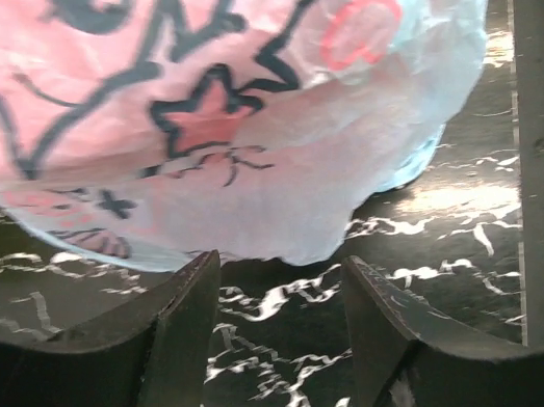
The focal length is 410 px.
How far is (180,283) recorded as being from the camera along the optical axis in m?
0.112

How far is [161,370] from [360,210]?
0.234 metres

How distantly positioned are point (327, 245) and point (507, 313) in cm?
13.2

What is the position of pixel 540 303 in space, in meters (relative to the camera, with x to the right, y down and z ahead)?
(0.181, 0.068, 0.262)

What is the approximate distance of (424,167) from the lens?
295 millimetres

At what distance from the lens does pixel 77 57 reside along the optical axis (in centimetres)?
9.8

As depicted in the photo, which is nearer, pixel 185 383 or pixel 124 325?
pixel 124 325

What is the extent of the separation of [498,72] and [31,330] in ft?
1.423

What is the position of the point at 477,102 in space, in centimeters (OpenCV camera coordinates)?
(15.2, -7.5, 29.4)

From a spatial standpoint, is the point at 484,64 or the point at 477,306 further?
the point at 484,64

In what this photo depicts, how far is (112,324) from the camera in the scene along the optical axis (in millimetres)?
86

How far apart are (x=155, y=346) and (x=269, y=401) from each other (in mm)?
239

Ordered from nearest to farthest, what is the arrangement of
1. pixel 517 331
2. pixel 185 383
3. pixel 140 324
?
pixel 140 324
pixel 185 383
pixel 517 331

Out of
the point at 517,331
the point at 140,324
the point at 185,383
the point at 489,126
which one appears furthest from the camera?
the point at 489,126

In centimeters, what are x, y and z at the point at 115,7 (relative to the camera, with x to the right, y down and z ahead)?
(-3.5, -4.4, 9.4)

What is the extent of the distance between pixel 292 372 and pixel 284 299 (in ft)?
0.174

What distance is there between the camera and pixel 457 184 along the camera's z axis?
0.944 feet

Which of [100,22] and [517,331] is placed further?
[517,331]

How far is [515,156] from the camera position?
0.923ft

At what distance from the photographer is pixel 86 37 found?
0.096 metres

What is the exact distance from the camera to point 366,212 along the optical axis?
30.0 cm

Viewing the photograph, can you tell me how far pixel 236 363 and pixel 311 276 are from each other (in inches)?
3.44

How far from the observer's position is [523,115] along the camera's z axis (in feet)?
0.945
